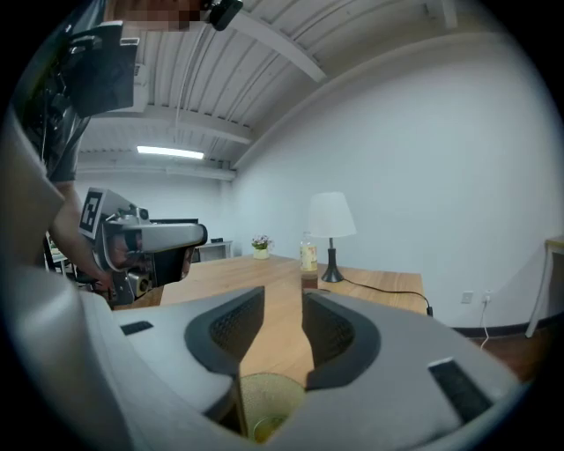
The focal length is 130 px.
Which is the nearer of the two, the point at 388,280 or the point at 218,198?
the point at 388,280

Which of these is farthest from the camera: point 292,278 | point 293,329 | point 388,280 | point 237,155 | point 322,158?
point 237,155

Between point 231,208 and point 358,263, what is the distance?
299.2 centimetres

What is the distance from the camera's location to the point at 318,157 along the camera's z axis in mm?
1242

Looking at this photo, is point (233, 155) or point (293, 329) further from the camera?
point (233, 155)

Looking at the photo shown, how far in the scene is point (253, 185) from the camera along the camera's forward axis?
2.275 meters

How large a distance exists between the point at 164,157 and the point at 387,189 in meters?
3.738

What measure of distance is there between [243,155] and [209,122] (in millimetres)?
871

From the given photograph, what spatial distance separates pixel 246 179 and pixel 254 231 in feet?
3.401

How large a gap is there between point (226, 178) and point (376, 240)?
3.136 m

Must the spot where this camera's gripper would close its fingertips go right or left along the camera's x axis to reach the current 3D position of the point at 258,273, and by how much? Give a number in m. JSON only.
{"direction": "left", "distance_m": 0.111}

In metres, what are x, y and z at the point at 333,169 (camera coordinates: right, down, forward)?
(0.474, -0.492, 1.137)

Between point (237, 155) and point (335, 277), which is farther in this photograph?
point (237, 155)

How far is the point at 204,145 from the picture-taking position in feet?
7.665

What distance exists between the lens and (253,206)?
229.9 centimetres

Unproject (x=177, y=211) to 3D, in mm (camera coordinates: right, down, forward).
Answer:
(-2525, -264, 2734)

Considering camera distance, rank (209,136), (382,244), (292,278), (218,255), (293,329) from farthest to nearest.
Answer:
(218,255) → (209,136) → (382,244) → (292,278) → (293,329)

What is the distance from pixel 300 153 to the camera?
1.410m

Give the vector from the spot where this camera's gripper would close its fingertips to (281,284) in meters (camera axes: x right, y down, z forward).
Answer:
(0.005, 0.190, 0.394)

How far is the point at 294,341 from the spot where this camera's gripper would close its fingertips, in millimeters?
209

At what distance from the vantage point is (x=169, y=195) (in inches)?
102.60

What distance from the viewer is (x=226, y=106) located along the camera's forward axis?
1.486 metres

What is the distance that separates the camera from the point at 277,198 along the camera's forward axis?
5.885 ft

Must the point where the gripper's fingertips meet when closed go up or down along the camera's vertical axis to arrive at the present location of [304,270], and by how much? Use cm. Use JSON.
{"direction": "down", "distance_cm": 10.2}

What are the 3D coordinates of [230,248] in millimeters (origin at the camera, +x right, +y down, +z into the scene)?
(-1075, 543, 2642)

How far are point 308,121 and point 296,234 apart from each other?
51.92 inches

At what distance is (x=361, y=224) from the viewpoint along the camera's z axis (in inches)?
38.72
